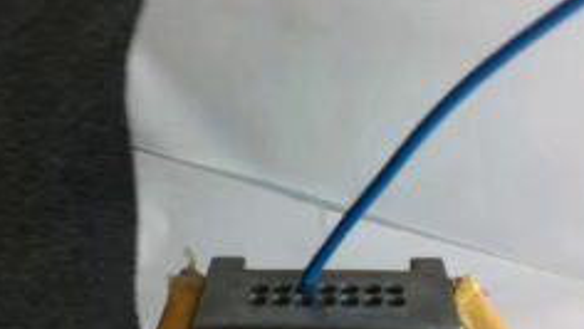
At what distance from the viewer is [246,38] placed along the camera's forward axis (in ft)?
1.479

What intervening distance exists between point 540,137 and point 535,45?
48 mm

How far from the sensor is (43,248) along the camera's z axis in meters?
0.510

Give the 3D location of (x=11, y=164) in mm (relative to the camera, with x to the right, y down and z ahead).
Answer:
(-174, 0, 470)

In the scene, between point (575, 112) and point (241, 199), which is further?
point (241, 199)

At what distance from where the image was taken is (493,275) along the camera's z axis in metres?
0.428

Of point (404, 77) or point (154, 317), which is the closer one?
point (404, 77)

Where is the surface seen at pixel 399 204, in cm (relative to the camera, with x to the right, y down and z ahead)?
(6.4, 2.4, 44.0)

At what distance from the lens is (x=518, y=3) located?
36.0 cm

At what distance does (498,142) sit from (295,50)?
0.128m

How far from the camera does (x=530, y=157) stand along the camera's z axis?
387 mm

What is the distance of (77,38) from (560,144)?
290mm

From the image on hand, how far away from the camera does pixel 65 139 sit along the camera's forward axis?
49.3 centimetres

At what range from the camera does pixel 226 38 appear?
0.459m

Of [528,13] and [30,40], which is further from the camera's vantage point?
[30,40]

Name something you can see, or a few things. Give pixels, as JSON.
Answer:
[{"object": "grey connector", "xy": [325, 310]}, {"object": "blue cable", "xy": [431, 129]}]

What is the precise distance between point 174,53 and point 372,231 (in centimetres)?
17.0

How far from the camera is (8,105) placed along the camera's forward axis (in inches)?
17.88
